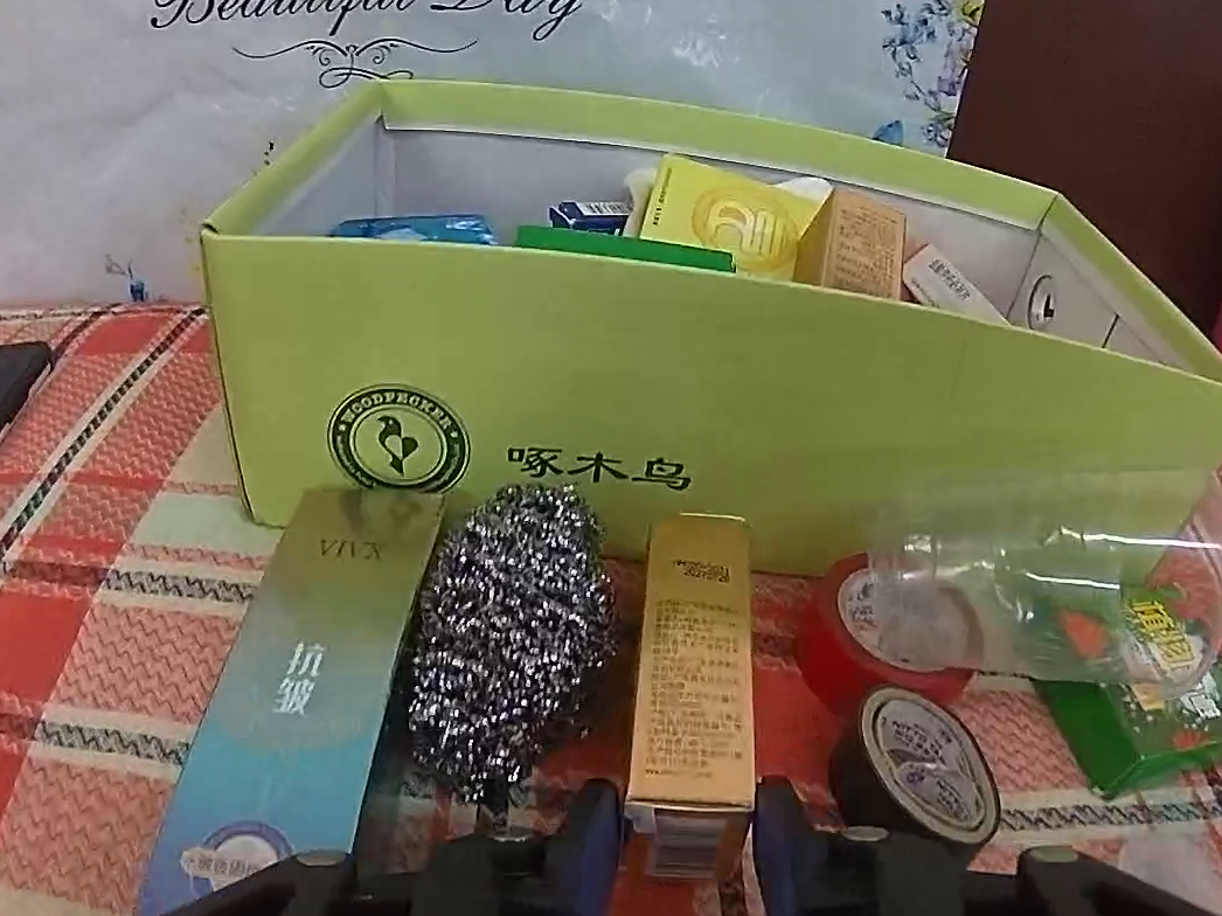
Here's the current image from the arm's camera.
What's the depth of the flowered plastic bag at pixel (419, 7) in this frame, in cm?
25.8 cm
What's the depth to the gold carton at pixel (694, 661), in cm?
16.7 cm
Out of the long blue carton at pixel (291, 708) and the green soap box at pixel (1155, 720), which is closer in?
the long blue carton
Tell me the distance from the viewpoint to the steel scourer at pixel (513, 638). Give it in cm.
16.7 cm
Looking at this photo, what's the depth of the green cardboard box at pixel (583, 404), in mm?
199 mm
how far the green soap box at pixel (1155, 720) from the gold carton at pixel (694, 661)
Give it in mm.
133 mm
